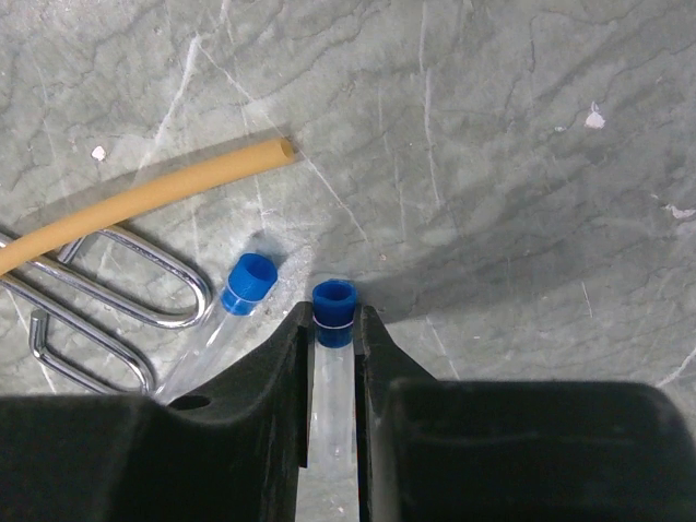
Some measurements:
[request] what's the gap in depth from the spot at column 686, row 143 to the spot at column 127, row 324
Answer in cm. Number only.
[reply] 5.6
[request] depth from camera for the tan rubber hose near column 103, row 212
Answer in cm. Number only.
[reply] 13.7
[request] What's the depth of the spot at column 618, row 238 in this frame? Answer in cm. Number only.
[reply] 12.7
